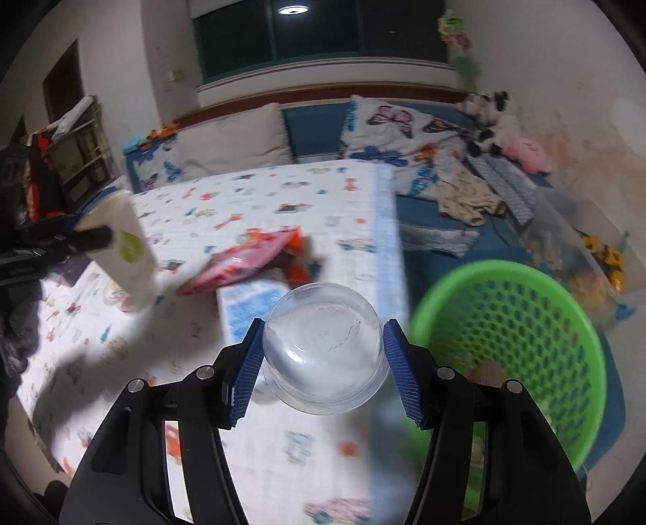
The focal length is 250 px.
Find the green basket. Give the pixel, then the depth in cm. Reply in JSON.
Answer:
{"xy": [525, 335], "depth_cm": 25.6}

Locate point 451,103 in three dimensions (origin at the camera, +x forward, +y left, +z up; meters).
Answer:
(1.111, -0.741, 0.919)

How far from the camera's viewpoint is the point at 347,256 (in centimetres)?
29.5

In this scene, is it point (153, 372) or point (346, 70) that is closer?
point (153, 372)

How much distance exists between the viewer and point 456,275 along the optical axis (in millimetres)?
229

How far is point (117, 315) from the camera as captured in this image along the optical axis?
25.5 centimetres

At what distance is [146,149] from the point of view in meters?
1.161

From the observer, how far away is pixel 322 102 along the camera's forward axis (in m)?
1.202

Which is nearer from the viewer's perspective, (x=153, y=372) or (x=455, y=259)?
(x=153, y=372)

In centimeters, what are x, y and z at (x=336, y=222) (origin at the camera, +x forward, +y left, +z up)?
(35.1, -1.6, 5.4)

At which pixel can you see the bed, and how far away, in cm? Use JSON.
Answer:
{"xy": [283, 194], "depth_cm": 43.3}

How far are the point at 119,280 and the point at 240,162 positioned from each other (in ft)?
3.396

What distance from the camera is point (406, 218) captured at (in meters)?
0.855

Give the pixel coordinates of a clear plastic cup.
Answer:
[323,347]

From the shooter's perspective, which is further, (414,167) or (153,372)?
(414,167)

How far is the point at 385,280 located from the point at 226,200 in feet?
1.131

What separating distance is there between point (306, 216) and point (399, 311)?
207mm

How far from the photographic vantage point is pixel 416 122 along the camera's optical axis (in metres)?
0.944

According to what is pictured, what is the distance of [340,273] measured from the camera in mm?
277

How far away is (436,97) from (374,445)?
162.2cm
